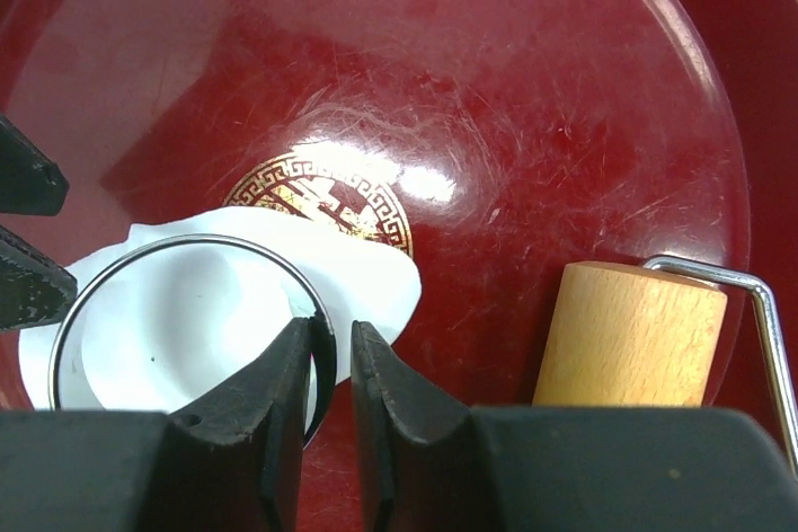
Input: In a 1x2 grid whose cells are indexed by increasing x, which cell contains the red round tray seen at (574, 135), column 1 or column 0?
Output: column 1
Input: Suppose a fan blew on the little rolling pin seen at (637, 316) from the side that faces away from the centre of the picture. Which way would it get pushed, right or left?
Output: left
